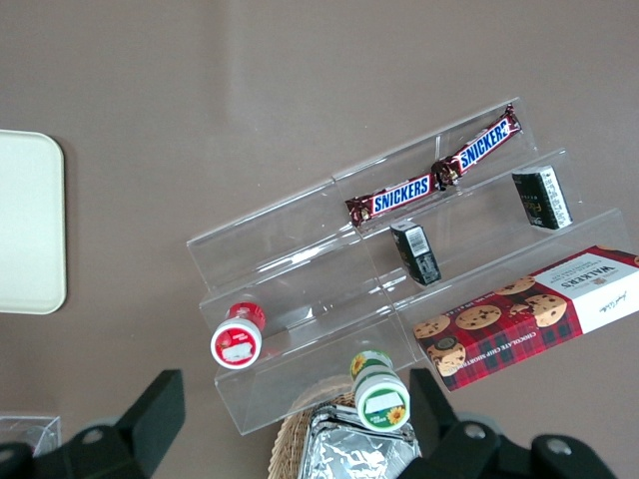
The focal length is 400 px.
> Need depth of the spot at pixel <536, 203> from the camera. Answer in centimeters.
48.4 cm.
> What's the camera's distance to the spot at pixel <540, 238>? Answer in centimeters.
54.5 cm.
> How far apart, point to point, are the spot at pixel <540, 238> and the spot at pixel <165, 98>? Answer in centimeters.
54.9 cm.
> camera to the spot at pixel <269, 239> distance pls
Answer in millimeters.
575 mm.
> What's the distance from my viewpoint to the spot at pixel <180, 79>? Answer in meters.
0.545 m.
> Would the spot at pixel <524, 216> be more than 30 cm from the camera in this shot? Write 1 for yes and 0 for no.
1
